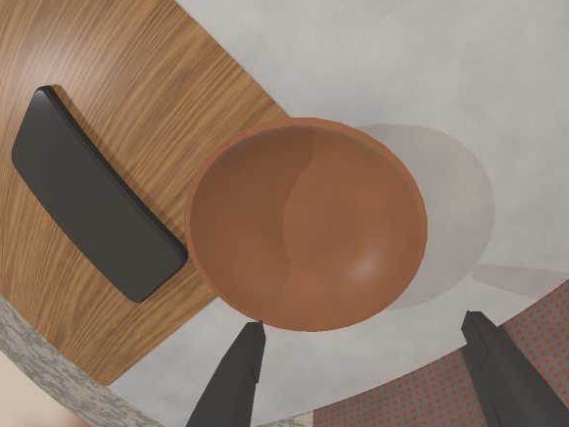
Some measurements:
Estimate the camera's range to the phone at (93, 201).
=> about 6.4 in
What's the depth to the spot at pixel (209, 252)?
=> about 5.9 in
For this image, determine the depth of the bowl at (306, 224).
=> about 6.1 in
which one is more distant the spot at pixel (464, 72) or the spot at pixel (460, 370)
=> the spot at pixel (460, 370)
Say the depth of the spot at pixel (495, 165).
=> about 5.2 in
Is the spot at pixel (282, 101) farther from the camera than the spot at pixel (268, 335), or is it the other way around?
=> the spot at pixel (268, 335)
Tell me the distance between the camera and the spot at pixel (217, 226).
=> about 5.9 in
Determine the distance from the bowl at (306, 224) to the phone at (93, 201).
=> about 5.0 in
